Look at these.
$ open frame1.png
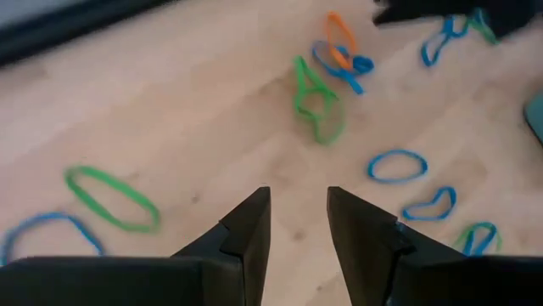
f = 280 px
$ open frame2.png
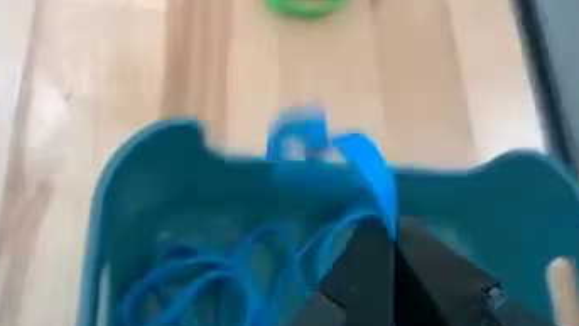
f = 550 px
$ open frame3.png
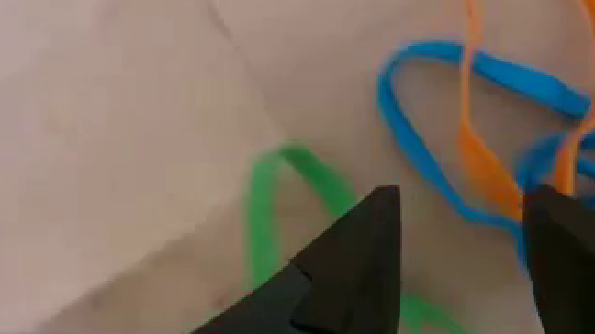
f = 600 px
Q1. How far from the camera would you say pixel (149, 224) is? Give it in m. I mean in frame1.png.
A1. around 0.221 m

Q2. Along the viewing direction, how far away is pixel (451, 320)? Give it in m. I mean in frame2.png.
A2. around 0.065 m

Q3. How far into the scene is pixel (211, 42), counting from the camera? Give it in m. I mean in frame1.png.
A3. around 0.264 m

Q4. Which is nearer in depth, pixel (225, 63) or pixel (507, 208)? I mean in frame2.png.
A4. pixel (507, 208)

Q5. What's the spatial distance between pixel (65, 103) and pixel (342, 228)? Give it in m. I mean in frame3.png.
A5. around 0.073 m

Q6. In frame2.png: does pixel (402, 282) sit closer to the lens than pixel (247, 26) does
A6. yes

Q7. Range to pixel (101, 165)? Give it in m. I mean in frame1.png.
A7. around 0.219 m

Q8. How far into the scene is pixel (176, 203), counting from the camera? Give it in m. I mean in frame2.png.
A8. around 0.175 m

